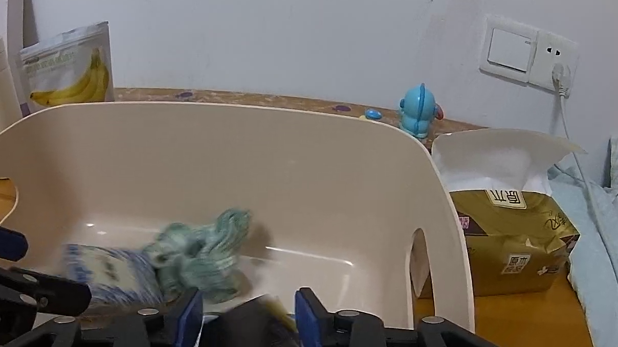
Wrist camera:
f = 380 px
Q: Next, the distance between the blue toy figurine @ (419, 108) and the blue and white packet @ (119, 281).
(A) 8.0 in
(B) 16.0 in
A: (B) 16.0 in
